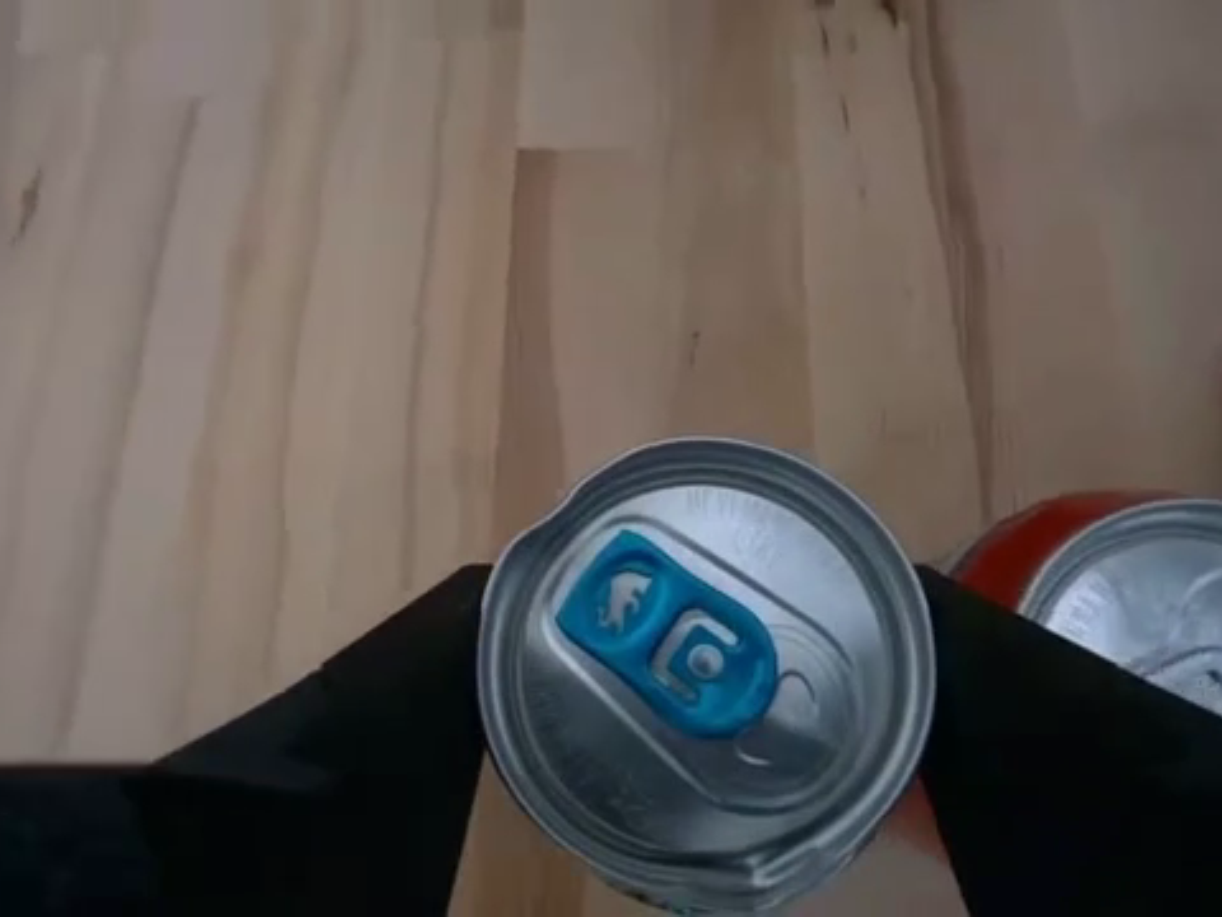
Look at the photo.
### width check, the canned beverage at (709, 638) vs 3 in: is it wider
No

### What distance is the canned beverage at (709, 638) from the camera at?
0.089 m

